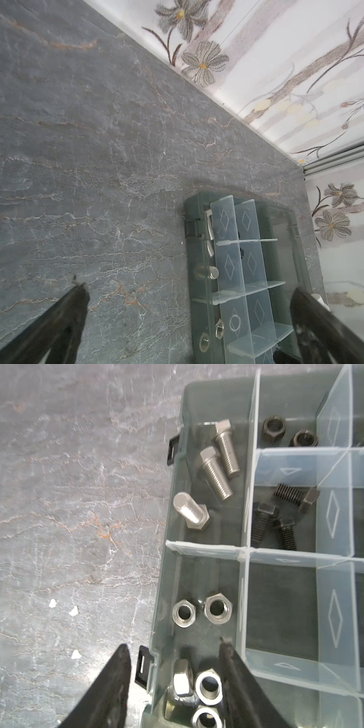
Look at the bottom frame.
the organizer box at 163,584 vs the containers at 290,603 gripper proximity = the organizer box
